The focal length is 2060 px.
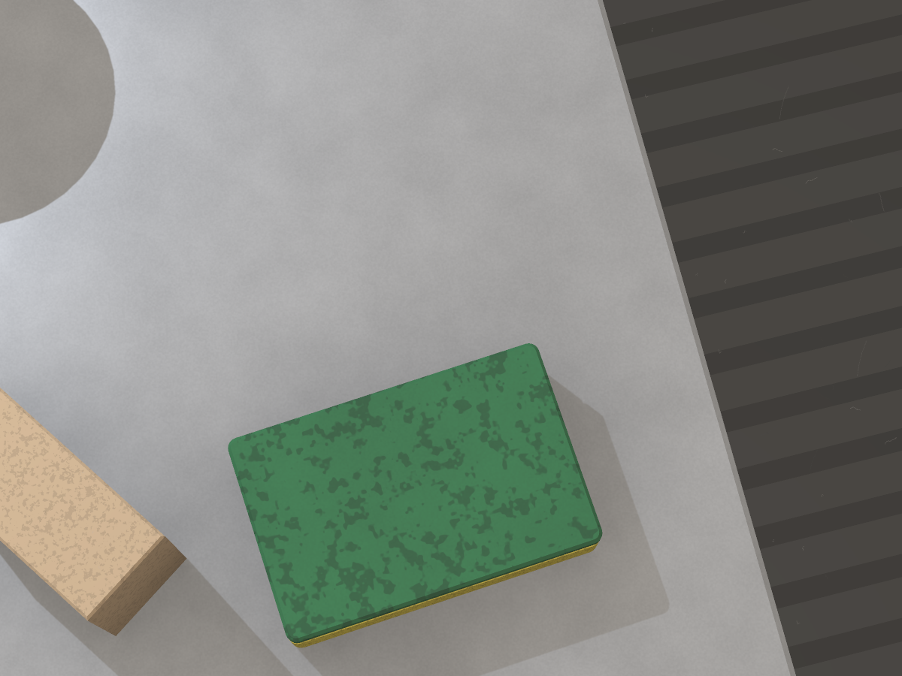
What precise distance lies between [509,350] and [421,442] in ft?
0.126

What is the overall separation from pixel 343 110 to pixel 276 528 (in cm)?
14.1

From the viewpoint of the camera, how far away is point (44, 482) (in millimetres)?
578

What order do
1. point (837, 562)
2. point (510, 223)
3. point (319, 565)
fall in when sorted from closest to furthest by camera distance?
1. point (319, 565)
2. point (510, 223)
3. point (837, 562)

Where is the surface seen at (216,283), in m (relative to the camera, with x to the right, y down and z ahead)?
(-0.074, -0.017, 0.646)

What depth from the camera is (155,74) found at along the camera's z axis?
2.169 feet

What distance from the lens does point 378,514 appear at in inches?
23.80

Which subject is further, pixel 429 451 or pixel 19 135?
pixel 19 135

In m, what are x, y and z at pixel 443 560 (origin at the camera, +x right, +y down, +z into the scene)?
(-0.002, 0.065, 0.601)

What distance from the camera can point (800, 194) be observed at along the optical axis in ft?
5.025

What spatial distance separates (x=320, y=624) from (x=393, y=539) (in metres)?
0.032

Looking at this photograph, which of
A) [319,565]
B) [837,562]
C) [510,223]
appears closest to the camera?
[319,565]

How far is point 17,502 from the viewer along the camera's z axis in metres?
0.577

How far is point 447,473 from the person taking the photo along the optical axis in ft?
1.992

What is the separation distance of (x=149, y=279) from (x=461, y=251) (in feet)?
0.323

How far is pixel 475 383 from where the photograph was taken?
2.013 feet

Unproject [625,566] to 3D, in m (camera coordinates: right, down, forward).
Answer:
(0.053, 0.070, 0.626)

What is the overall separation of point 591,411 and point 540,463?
3.6 cm

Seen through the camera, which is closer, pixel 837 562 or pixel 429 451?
pixel 429 451

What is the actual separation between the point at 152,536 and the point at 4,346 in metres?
0.101

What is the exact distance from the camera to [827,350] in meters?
1.505

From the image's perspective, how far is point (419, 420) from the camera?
0.611 m
